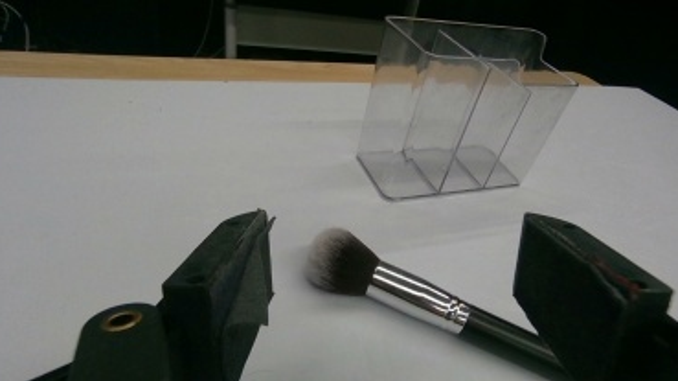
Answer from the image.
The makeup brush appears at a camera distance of 20 centimetres.
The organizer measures 13 centimetres across.
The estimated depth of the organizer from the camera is 23 centimetres.
